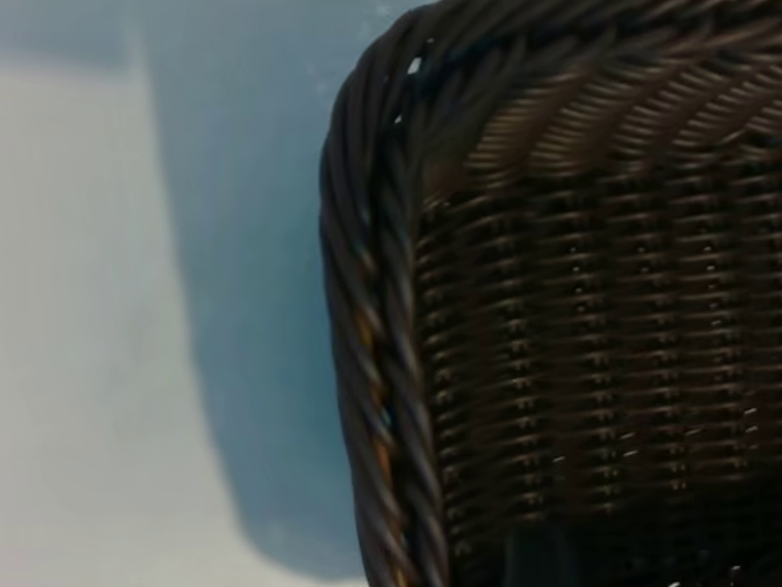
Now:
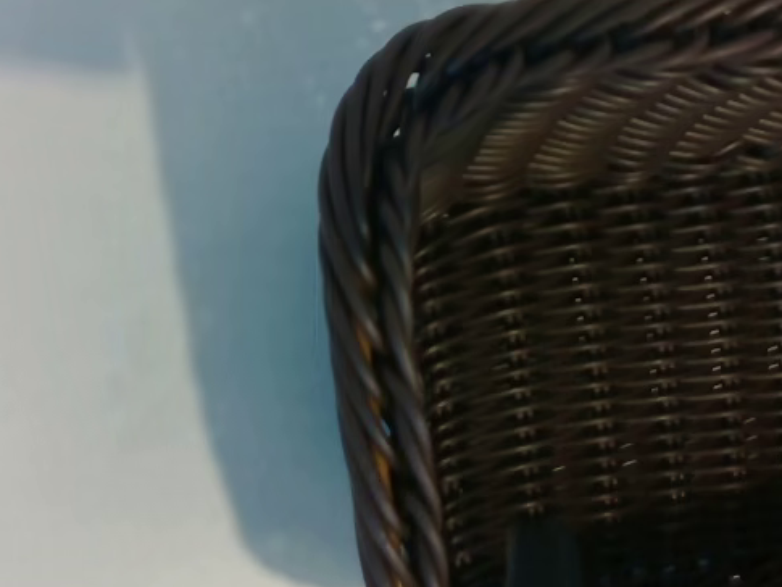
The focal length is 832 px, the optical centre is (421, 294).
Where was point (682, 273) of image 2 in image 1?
[685, 263]
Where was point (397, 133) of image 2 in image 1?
[398, 119]
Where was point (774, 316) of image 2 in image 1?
[777, 307]
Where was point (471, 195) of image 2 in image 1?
[473, 184]
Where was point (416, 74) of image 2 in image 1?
[418, 60]
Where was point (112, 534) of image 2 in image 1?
[112, 523]
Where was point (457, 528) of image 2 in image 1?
[457, 518]
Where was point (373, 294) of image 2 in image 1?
[374, 282]
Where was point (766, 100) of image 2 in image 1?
[770, 88]
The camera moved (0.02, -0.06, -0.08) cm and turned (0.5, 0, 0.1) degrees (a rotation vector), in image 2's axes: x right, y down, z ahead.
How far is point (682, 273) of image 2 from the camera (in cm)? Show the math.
Same point in image 1: (685, 263)
Lens distortion: small
Without the rotation = (685, 263) rotated by (-0.5, 0, -0.1) degrees = (685, 270)
Shift in x = 685 − 682 = 3 px, too small to triangulate
Depth by eye ≈ 19.3 cm
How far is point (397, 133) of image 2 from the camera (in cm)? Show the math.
Same point in image 1: (398, 119)
Lens distortion: small
Without the rotation = (398, 119) rotated by (-0.5, 0, -0.1) degrees = (398, 127)
Shift in y = 127 − 133 = -6 px, too small to triangulate
Depth by eye ≈ 11.4 cm
